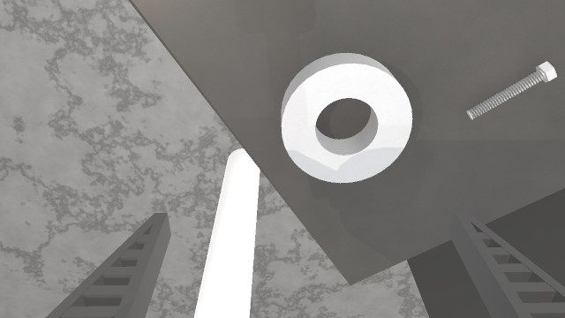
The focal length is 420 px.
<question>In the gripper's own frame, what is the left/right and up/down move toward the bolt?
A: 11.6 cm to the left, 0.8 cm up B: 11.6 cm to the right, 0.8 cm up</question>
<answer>B: 11.6 cm to the right, 0.8 cm up</answer>
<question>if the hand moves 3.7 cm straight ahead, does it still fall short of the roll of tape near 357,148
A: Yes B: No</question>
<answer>A: Yes</answer>
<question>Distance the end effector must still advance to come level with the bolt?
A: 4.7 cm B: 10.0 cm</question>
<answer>B: 10.0 cm</answer>
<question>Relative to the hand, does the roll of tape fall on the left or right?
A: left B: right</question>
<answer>B: right</answer>
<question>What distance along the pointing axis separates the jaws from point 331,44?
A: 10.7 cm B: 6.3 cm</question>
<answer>A: 10.7 cm</answer>
